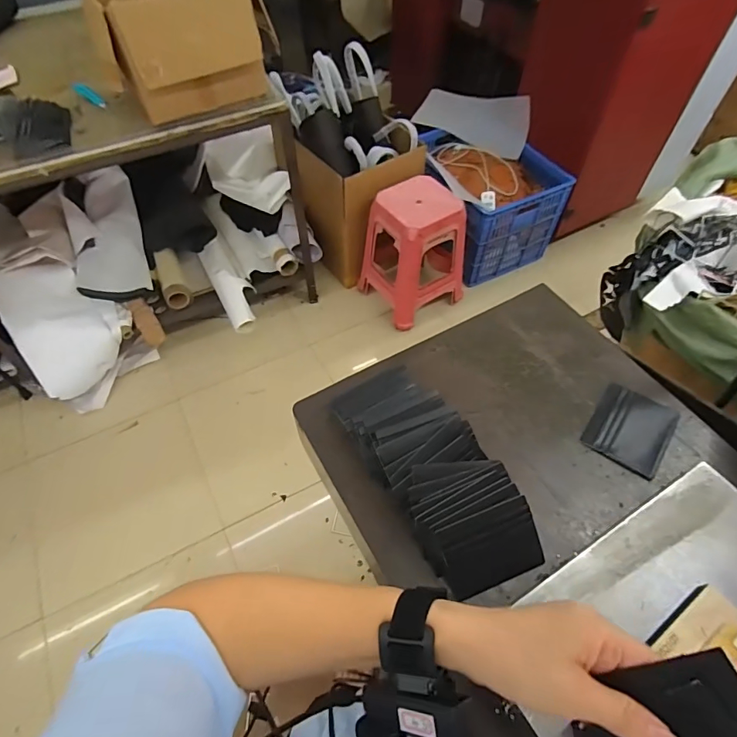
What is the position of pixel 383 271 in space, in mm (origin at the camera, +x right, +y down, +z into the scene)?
(62, -415, 1929)

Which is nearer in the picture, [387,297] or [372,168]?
[372,168]

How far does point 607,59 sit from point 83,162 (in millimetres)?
1734

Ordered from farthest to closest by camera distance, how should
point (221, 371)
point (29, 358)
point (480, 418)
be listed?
1. point (221, 371)
2. point (29, 358)
3. point (480, 418)

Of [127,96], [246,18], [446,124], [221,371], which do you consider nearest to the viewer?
[246,18]

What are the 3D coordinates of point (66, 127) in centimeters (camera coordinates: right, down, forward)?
(-85.2, -67.5, 124.2)

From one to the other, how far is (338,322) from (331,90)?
91.0cm

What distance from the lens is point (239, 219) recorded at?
6.338 feet

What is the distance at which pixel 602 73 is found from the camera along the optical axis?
5.313 feet

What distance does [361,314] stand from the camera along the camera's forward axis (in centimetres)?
206.0

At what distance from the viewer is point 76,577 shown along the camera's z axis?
53.16 inches

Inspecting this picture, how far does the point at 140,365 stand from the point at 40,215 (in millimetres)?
667

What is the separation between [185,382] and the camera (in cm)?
174.7

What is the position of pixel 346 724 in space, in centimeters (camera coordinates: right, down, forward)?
(-2.3, 36.1, 41.7)

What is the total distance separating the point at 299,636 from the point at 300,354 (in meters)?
1.757

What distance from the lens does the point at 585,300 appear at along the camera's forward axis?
6.649 ft

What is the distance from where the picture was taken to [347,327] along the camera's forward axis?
80.64 inches

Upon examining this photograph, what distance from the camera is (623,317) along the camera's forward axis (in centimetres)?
116.8

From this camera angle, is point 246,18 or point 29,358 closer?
point 246,18

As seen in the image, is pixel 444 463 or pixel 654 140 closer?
pixel 444 463

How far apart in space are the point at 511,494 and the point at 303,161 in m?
1.639

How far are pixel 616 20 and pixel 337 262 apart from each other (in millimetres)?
1228

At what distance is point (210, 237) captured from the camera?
1862 millimetres
